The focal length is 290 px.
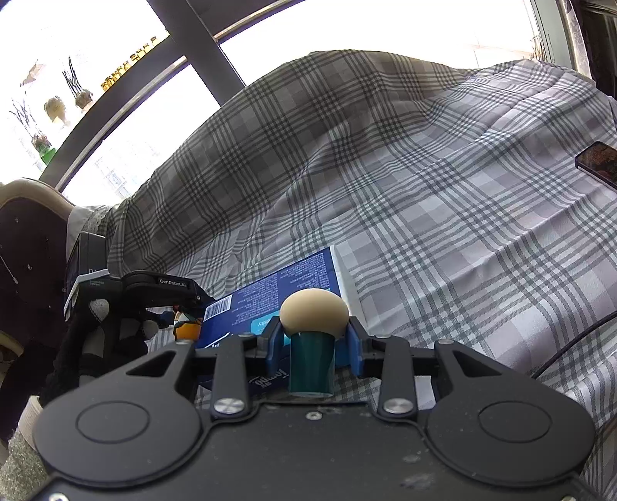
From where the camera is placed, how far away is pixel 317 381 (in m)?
0.11

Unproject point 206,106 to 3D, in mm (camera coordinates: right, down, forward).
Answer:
(-275, -371, 619)

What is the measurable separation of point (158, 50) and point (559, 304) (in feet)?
2.62

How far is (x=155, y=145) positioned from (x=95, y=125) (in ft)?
0.62

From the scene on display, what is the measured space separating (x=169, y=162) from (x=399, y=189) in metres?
0.45

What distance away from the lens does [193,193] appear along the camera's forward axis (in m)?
0.53

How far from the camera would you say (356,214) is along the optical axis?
376mm

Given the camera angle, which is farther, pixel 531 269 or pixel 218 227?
pixel 218 227

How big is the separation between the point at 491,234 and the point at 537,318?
0.11m

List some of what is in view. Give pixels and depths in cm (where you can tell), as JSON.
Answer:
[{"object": "black cable", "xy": [568, 345]}, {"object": "blue box", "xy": [278, 301]}, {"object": "soft mushroom-shaped toy", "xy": [312, 335], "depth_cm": 12.1}, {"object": "dark headboard", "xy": [26, 246]}, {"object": "phone", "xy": [600, 163]}]

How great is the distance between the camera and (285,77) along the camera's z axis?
18.17 inches

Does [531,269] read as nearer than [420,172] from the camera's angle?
Yes

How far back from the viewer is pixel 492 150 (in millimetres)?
306

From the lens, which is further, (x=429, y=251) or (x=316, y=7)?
(x=316, y=7)

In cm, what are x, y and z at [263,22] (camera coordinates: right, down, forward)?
(-12.8, -56.1, 52.3)

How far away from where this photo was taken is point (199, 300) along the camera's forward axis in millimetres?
302

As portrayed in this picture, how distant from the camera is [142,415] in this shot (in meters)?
0.05

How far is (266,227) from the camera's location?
47.0 centimetres
